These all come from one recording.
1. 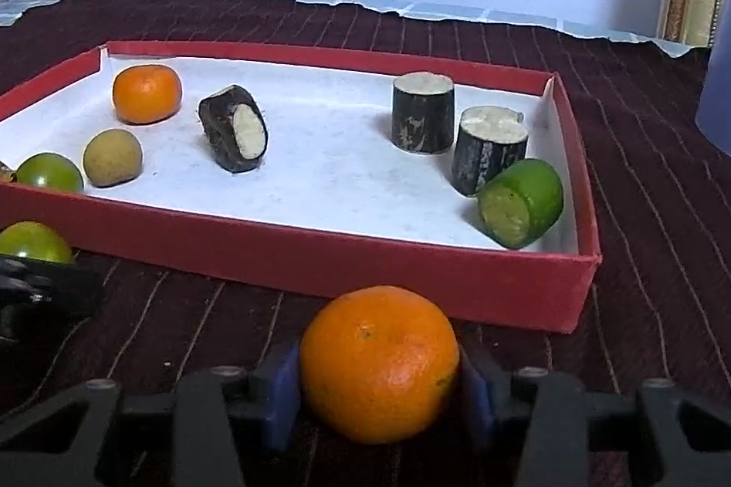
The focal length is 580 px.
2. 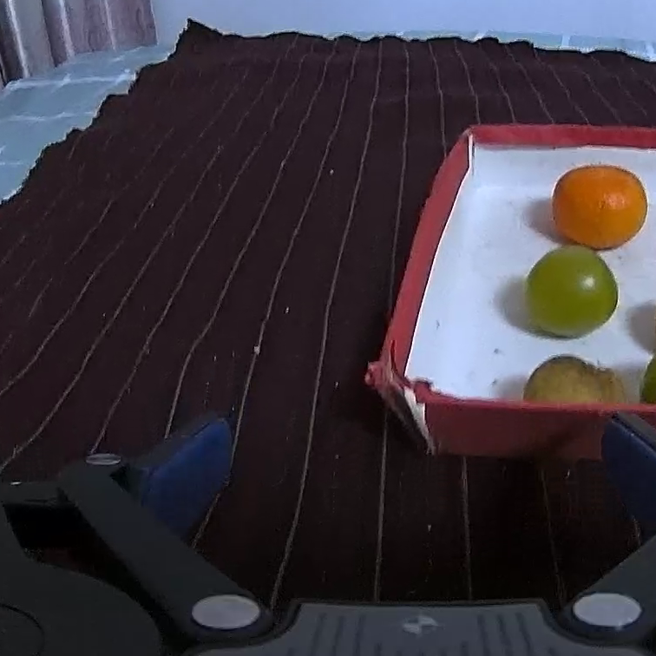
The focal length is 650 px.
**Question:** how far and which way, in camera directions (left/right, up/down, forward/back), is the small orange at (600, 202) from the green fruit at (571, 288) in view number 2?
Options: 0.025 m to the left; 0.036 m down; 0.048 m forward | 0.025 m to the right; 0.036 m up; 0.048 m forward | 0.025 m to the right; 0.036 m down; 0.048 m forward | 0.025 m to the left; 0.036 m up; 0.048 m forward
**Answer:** 0.025 m to the right; 0.036 m up; 0.048 m forward

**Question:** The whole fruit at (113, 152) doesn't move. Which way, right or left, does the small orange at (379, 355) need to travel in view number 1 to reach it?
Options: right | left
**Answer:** left

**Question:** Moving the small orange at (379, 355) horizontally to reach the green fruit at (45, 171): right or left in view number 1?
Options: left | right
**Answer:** left

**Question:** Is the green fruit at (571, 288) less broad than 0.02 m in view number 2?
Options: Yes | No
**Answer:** No

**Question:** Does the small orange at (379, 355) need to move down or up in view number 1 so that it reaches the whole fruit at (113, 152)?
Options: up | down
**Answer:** up

